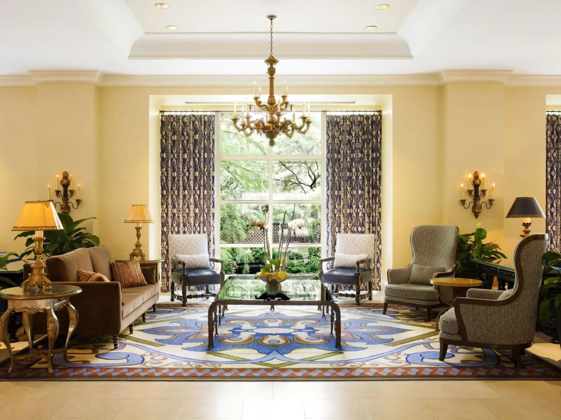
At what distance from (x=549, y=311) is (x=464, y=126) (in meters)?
3.70

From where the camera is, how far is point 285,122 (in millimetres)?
5256

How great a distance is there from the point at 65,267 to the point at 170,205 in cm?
338

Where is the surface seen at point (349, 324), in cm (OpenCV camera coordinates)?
(80, 134, 604)

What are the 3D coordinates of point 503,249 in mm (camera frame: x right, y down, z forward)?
(3269, 576, 7637)

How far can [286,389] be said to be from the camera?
12.8 feet

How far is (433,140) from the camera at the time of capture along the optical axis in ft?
25.3

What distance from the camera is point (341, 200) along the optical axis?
8.42 m

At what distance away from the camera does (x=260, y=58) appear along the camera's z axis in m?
6.78

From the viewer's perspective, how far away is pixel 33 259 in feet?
23.3

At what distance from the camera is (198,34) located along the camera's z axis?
21.4ft

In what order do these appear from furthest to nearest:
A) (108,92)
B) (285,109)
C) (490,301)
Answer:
(108,92) > (285,109) > (490,301)

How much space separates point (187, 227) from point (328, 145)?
8.77 feet

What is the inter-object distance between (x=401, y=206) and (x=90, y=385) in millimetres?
5175

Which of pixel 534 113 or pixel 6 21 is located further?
pixel 534 113

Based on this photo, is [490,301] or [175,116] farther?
[175,116]

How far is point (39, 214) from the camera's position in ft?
14.1

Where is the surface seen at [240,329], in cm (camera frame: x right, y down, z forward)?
(-45, 134, 579)

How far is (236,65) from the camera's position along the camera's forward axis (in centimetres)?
709

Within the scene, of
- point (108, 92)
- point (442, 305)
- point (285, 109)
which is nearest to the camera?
point (285, 109)

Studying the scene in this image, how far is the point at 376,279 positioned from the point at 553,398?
460cm

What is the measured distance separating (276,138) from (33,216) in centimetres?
487
